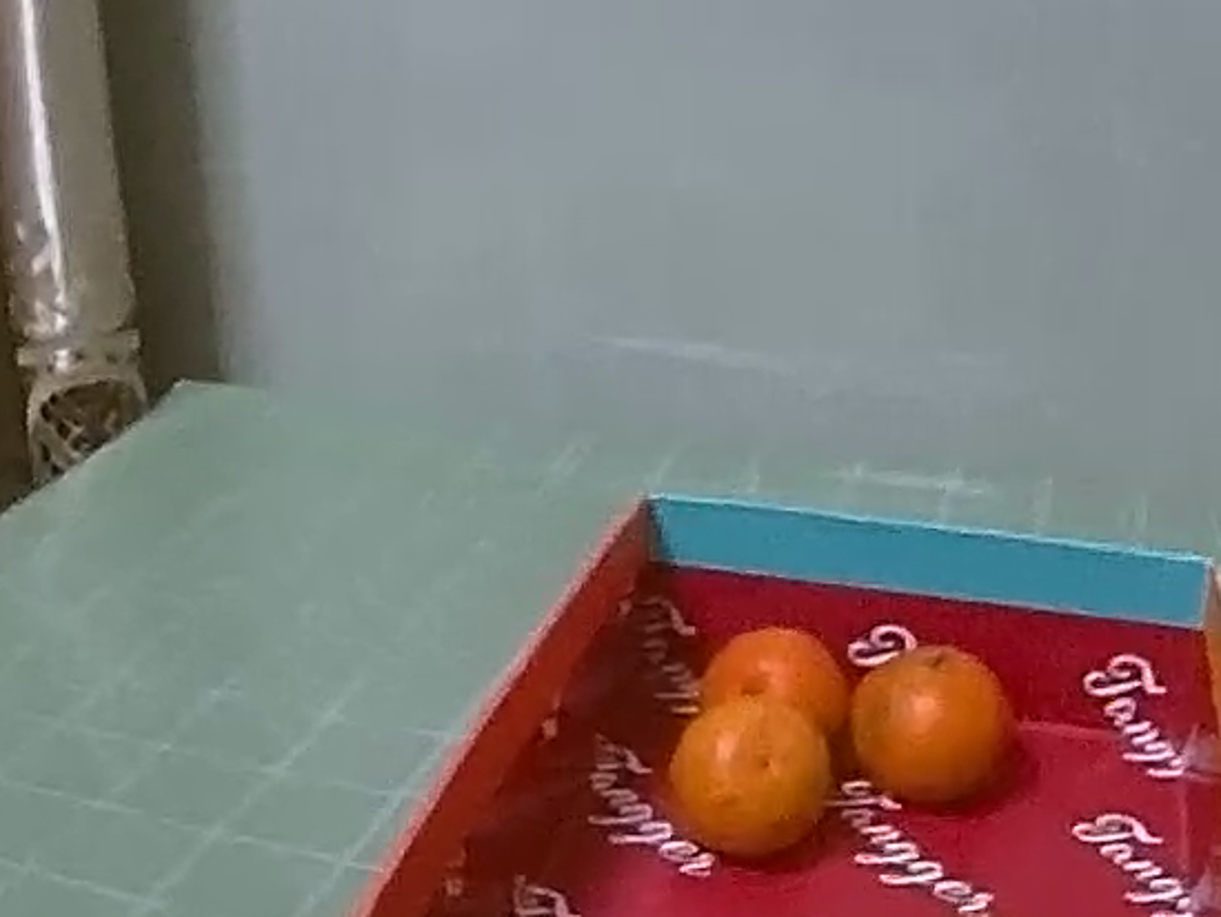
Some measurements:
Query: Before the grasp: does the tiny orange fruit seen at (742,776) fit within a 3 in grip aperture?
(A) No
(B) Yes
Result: B
